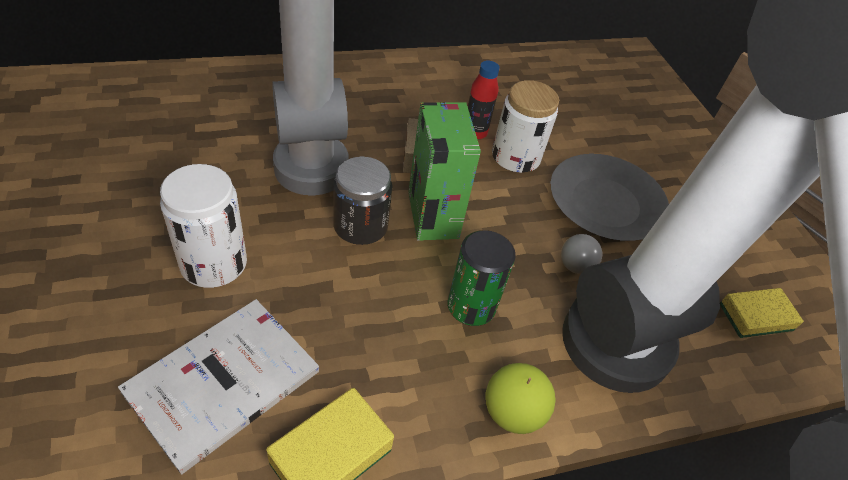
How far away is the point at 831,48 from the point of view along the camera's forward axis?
413 mm

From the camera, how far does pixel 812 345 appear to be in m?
0.859

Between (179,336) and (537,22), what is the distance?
2.451 metres

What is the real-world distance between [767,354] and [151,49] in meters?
2.289

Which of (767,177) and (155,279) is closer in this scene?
(767,177)

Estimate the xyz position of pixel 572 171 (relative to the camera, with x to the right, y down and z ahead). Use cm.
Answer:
(24.2, -11.1, 101.6)

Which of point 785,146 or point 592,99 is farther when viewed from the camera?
point 592,99

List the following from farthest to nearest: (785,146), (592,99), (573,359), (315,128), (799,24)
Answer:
(592,99) → (315,128) → (573,359) → (785,146) → (799,24)

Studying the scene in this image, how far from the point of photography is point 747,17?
3059 mm

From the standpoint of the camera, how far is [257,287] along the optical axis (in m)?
0.816

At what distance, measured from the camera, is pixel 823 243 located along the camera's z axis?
177.8 centimetres

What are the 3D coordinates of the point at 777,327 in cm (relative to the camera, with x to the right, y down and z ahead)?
(48.1, 11.9, 84.9)

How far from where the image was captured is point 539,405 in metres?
0.681

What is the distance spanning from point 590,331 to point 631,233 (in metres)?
0.240

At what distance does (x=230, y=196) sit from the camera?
0.726 metres

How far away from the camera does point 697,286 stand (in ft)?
2.111

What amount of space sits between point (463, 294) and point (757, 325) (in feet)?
1.336
